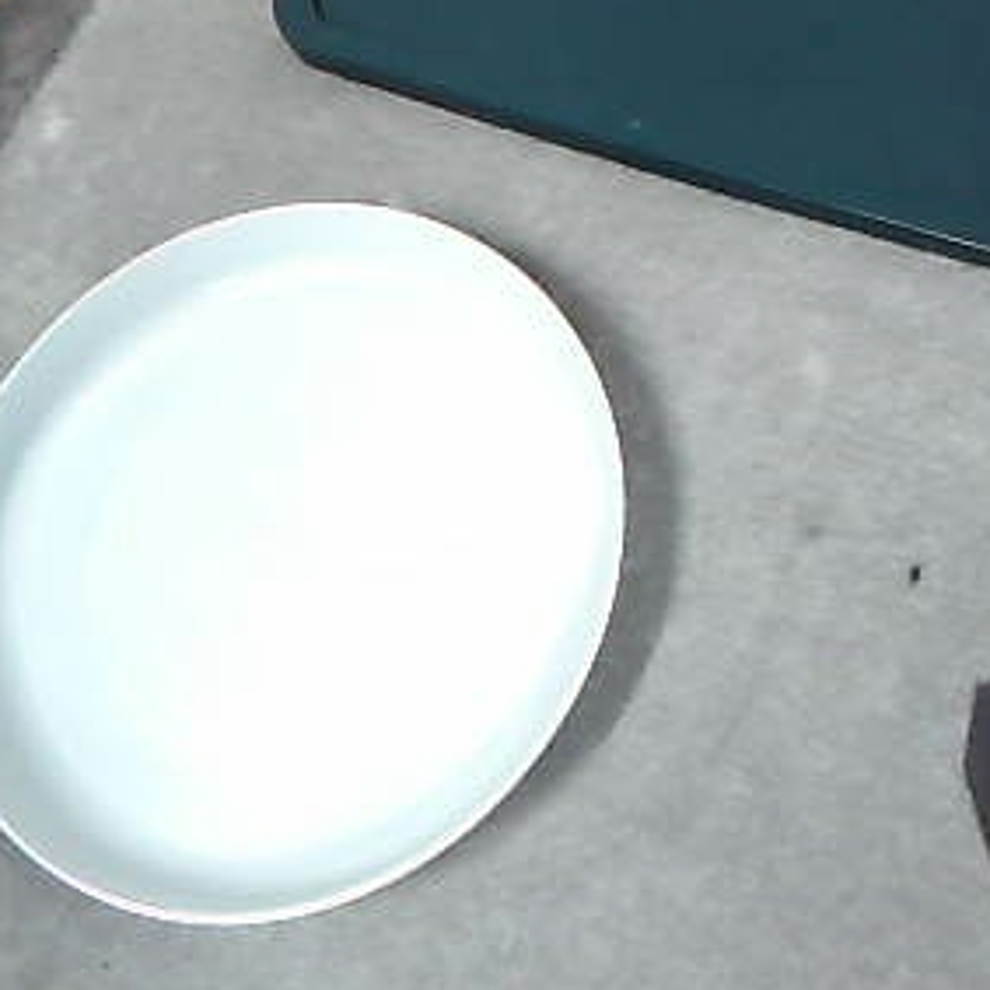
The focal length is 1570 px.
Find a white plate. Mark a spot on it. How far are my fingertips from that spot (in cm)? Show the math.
Where the fingertips would meet: at (400, 730), depth ≈ 12.3 cm
White plate: at (278, 540), depth ≈ 40.7 cm
Ahead = object depth - fingertip depth = 40.7 - 12.3 = 28.4 cm
Right of the fingertips ≈ -3.0 cm
Down from the fingertips ≈ 1.9 cm
Total distance = sqrt(ahead^2 + right^2 + down^2) = sqrt(28.4^2 + (-3.0)^2 + 1.9^2) = 28.6 cm
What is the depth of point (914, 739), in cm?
34.4
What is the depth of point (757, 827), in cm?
34.6
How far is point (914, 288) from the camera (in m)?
0.388
